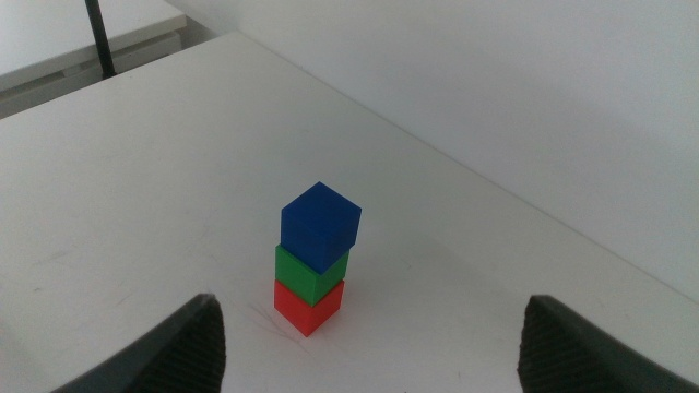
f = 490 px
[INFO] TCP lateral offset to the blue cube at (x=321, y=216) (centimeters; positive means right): -3.1
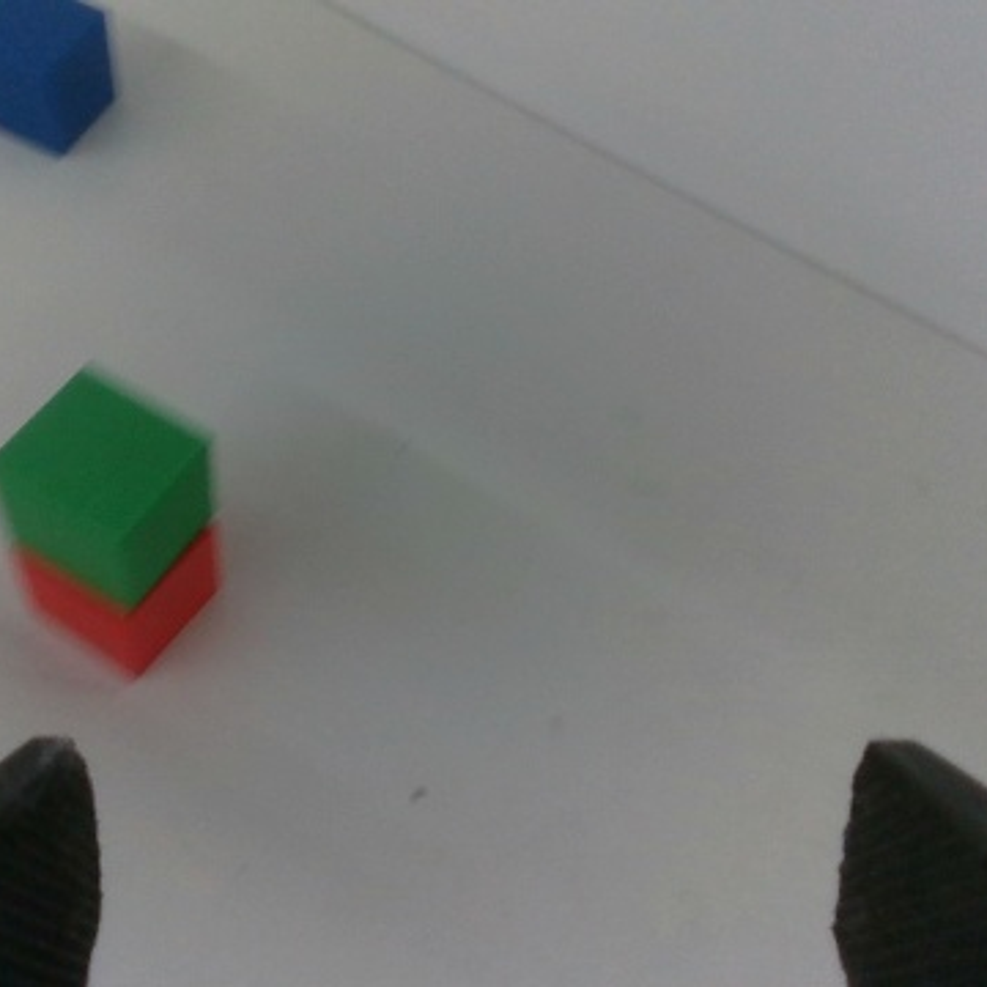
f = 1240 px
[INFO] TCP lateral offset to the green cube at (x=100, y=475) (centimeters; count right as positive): -10.4
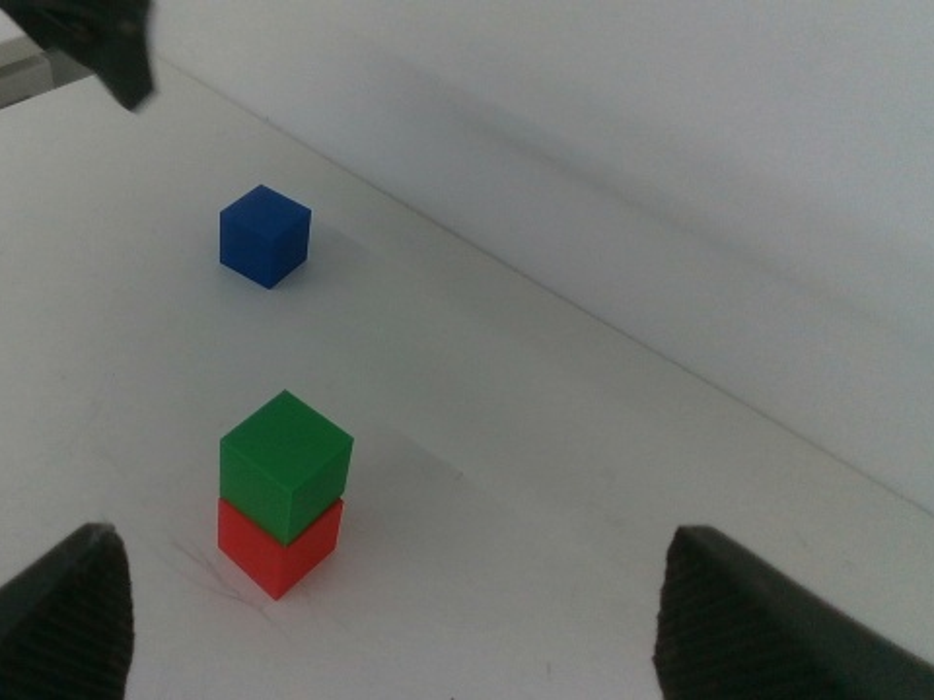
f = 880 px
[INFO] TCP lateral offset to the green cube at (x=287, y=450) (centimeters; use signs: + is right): -4.3
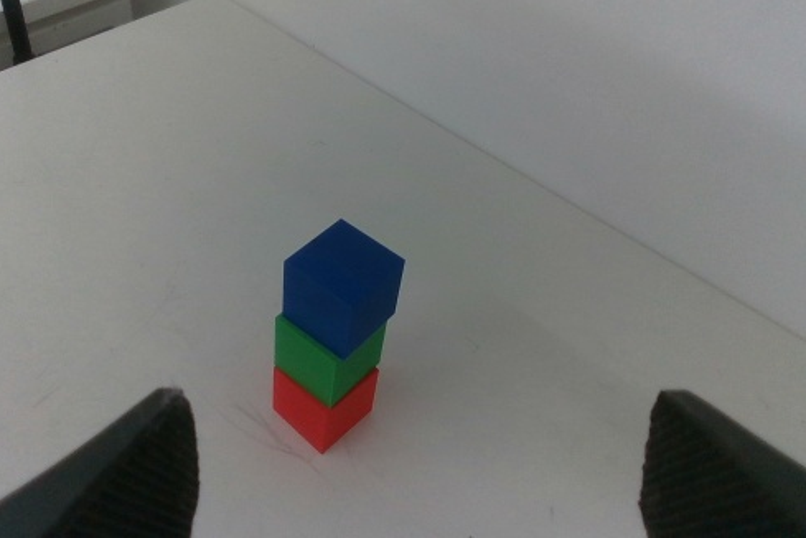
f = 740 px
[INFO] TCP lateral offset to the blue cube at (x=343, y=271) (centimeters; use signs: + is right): -3.1
